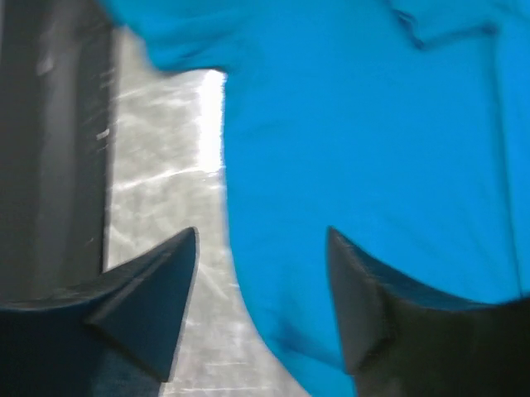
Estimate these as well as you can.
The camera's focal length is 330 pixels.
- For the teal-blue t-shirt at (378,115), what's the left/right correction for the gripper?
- right: 10 cm
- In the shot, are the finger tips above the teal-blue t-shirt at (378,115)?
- no
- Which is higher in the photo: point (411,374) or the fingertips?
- the fingertips
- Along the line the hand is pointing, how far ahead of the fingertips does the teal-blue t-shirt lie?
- 17 cm
